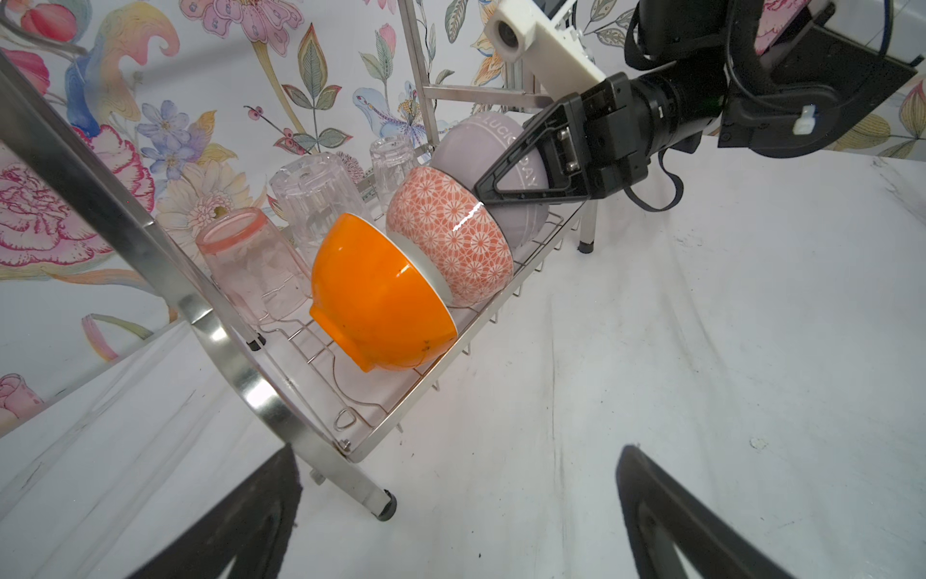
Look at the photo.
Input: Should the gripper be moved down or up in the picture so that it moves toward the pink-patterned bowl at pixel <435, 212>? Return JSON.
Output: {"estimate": "up"}
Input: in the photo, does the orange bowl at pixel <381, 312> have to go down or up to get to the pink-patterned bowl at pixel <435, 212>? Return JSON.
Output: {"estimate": "up"}
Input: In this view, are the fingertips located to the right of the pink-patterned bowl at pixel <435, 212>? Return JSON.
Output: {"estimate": true}
